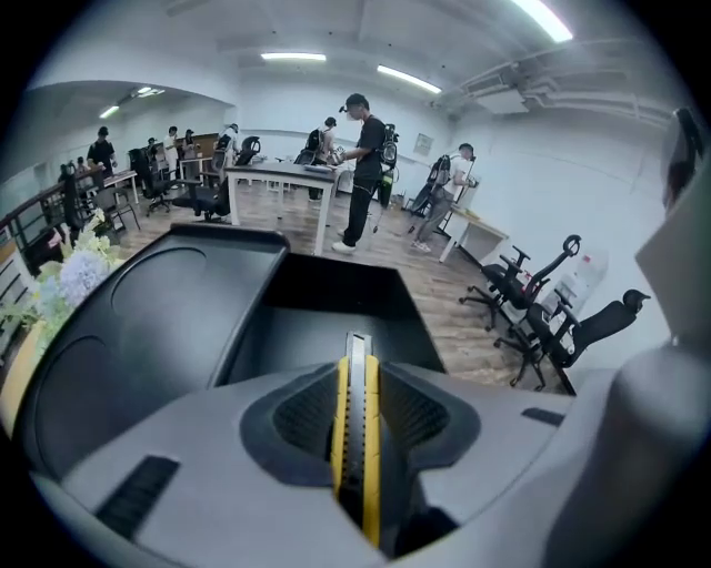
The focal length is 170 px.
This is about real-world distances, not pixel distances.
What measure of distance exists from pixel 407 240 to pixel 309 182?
192.7 centimetres

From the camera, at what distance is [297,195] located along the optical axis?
123.83 inches

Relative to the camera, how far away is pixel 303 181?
953mm

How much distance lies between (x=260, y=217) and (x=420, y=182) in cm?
407.8

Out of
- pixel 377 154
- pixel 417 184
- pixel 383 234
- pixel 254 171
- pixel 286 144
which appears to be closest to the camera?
pixel 254 171

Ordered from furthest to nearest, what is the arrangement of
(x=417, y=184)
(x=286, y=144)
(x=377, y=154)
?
1. (x=417, y=184)
2. (x=286, y=144)
3. (x=377, y=154)

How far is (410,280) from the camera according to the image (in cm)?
164.3

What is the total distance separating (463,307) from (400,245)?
1.19 metres

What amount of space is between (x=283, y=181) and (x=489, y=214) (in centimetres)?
324.0

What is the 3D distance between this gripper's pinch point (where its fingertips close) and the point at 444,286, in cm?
187.5

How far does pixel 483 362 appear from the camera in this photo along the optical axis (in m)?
1.00

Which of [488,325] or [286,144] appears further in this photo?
[286,144]

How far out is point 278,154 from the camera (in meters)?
3.33

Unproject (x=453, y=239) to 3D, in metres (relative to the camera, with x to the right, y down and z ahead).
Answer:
(1.370, -0.604, 2.091)

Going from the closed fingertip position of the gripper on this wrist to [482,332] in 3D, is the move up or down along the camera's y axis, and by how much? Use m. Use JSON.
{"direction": "down", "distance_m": 0.395}

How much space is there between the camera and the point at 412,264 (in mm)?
1923

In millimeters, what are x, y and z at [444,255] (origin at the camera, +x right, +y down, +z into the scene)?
(1269, -380, 2184)

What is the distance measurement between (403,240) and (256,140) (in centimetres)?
222.3

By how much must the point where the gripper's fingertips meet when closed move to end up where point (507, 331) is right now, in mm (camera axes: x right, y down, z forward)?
(1557, 448, 1229)

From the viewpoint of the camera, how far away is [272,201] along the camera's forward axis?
8.511ft

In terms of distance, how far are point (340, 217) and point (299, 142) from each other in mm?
2601

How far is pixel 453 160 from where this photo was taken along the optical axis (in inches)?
63.27

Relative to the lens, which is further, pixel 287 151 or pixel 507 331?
pixel 287 151

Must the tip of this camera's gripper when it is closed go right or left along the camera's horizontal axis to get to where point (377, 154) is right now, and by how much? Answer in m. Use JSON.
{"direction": "right", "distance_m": 0.187}

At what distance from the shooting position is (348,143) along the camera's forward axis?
3301mm

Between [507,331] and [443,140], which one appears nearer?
[507,331]

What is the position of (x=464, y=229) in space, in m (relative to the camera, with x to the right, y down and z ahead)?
(2.127, -1.037, 2.826)
